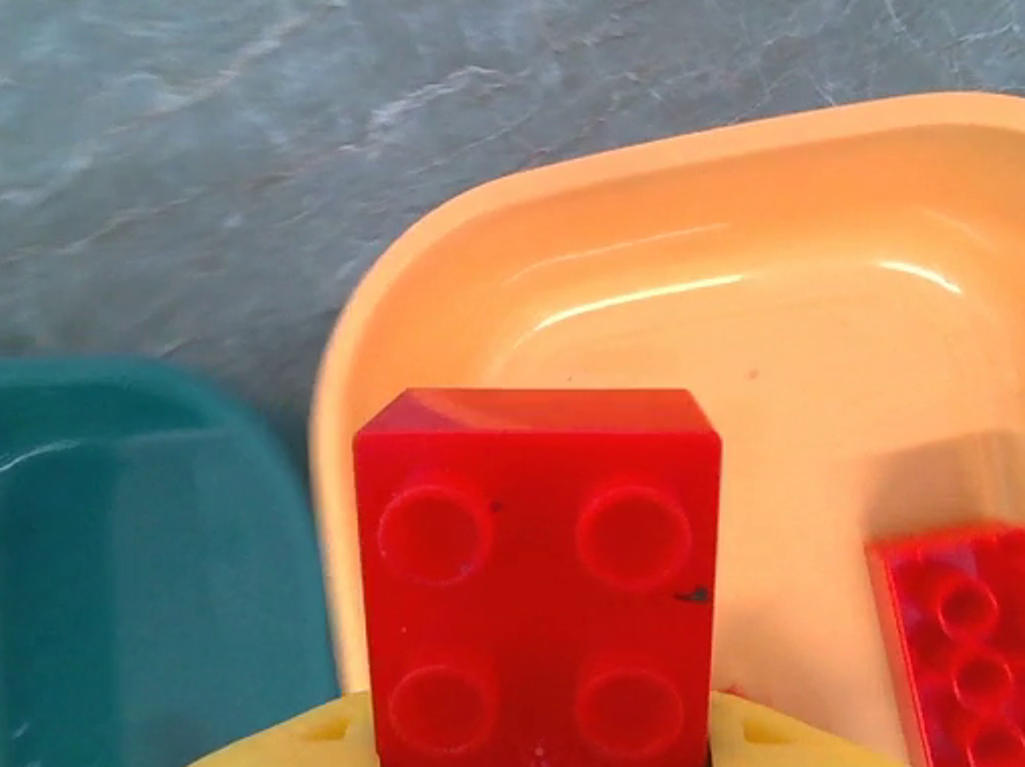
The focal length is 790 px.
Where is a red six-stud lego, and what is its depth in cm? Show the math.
Location: (535, 629)
Endpoints: (368, 659), (710, 659)
Span in pixels = 710 − 368 = 342 px
Physical span ≈ 3.0 cm
Distance = focal length × physical span / span in pixels = 790 × 3.0 / 342 = 6.9 cm
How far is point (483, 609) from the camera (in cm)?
6.8
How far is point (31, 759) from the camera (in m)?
0.24
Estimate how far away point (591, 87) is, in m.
0.21
